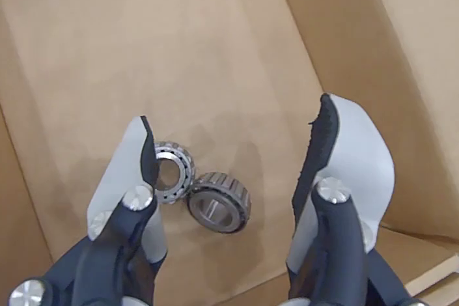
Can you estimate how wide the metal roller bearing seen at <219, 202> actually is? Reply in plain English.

Maybe 3.6cm.

